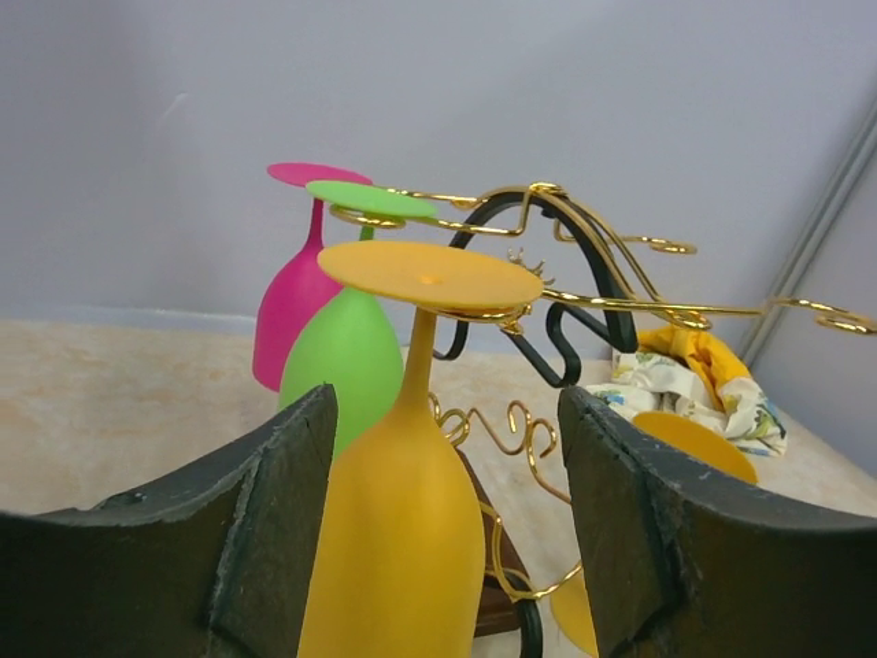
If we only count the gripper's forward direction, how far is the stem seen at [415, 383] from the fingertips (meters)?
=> 0.028
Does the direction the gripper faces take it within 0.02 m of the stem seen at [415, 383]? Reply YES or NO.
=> NO.
